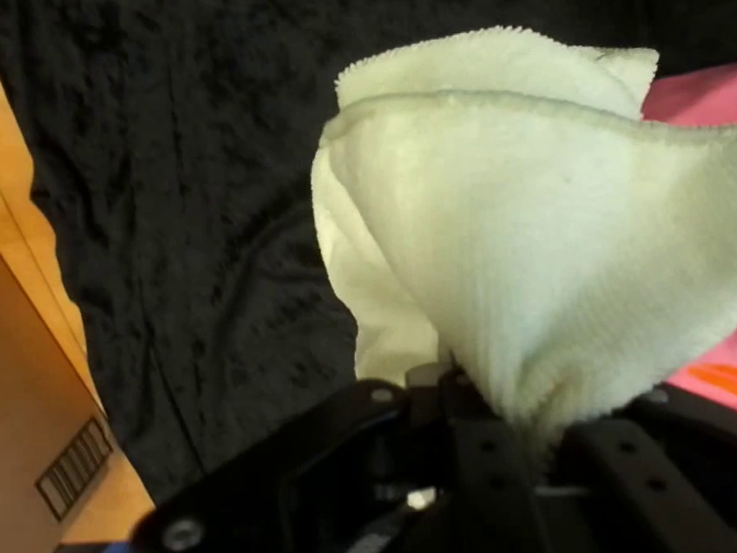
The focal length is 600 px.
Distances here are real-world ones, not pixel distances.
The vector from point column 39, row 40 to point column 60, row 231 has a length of 4.8 inches.
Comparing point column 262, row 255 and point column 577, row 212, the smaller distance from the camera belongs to point column 577, row 212.
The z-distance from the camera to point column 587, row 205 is 5.3 inches.
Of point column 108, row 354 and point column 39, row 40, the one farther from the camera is point column 108, row 354.
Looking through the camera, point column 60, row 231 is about 16.2 inches away.
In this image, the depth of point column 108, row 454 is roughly 19.5 inches.
